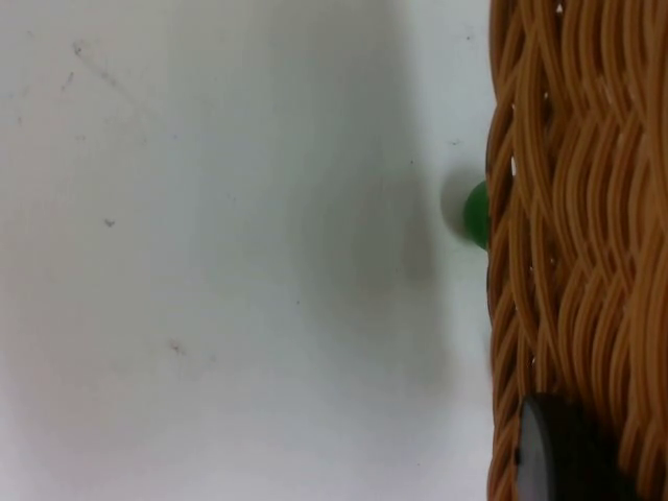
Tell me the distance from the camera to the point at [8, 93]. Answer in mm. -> About 256 mm
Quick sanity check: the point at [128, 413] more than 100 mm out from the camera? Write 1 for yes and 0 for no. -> 1
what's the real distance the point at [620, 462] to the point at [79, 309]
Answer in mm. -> About 218 mm
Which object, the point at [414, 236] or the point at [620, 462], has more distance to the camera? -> The point at [414, 236]
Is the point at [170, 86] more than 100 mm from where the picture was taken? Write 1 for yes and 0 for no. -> 1
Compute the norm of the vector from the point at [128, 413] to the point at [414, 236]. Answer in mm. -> About 176 mm
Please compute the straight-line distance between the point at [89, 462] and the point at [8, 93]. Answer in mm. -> About 152 mm
